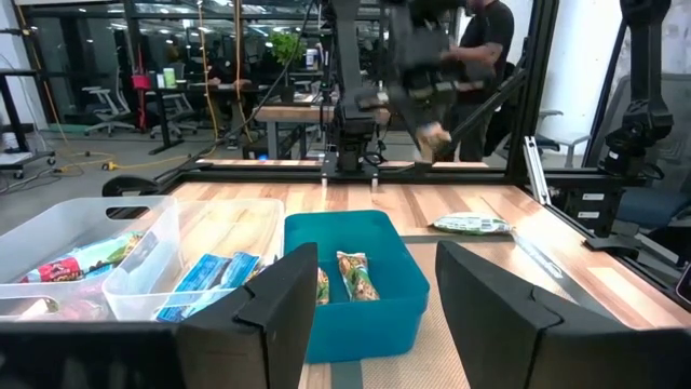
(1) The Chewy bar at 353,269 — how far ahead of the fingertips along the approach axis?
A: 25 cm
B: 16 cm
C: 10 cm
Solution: A
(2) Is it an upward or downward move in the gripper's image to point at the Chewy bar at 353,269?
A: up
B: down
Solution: B
